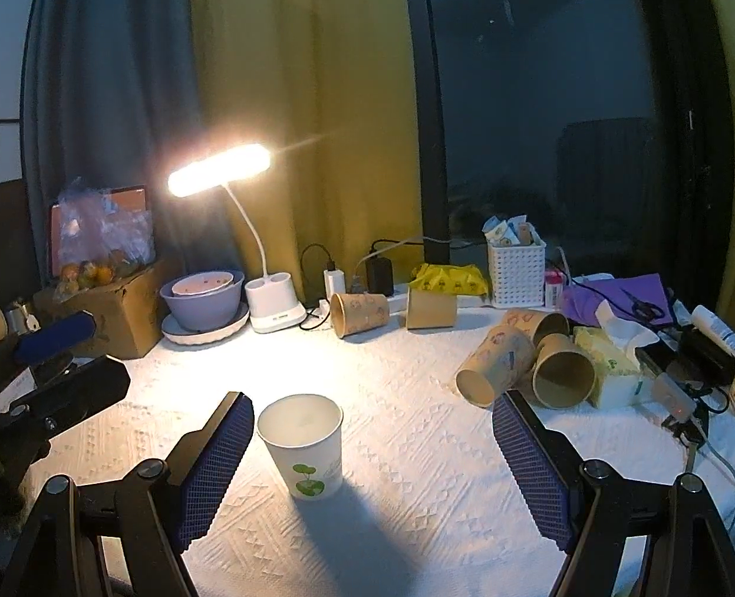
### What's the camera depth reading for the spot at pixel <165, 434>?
approximately 37.2 cm

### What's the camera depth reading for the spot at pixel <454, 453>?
approximately 32.9 cm

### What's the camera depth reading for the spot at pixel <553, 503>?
approximately 6.8 cm

